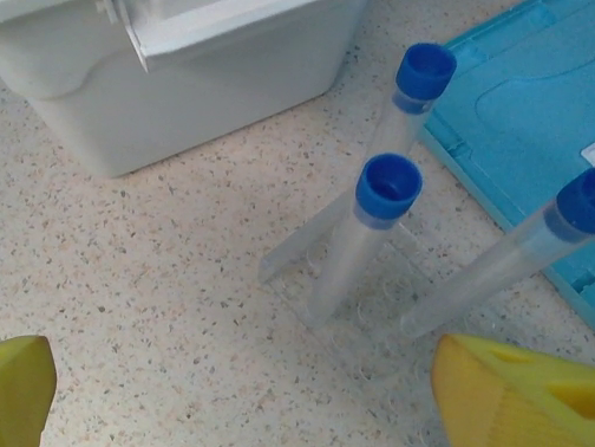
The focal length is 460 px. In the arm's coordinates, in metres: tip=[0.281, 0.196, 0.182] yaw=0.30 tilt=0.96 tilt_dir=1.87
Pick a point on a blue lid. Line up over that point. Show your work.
Blue lid: pixel (429, 64)
Going straight down, the gripper lands at: (240, 408)
Gap right in the image: about 0.056 m
Gap up in the image: about 0.084 m
Image right, in the arm's axes = (cos(yaw), sin(yaw)) = (cos(0.30), sin(0.30)) = (0.955, 0.296)
Image up, in the arm's axes = (-sin(yaw), cos(yaw)) = (-0.296, 0.955)
Move = gap right * image right + gap up * image up = 0.056 * (0.955, 0.296) + 0.084 * (-0.296, 0.955) = (0.029, 0.097) m
Target = tip + move = (0.281, 0.196) + (0.029, 0.097) = (0.310, 0.293) m
Length of the move = sqrt(0.029^2 + 0.097^2) = 0.101 m
Lined up before the move (within 0.02 m)? 0.101 >= 0.02, so no
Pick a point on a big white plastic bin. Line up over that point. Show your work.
Big white plastic bin: pixel (156, 25)
Going straight down, the gripper lands at: (240, 408)
Gap right in the image: about -0.032 m
Gap up in the image: about 0.126 m
Image right, in the arm's axes = (cos(yaw), sin(yaw)) = (cos(0.30), sin(0.30)) = (0.955, 0.296)
Image up, in the arm's axes = (-sin(yaw), cos(yaw)) = (-0.296, 0.955)
Move = gap right * image right + gap up * image up = -0.032 * (0.955, 0.296) + 0.126 * (-0.296, 0.955) = (-0.068, 0.111) m
Target = tip + move = (0.281, 0.196) + (-0.068, 0.111) = (0.213, 0.307) m
Length of the move = sqrt((-0.068)^2 + 0.111^2) = 0.130 m
Lined up before the move (within 0.02 m)? 0.130 >= 0.02, so no
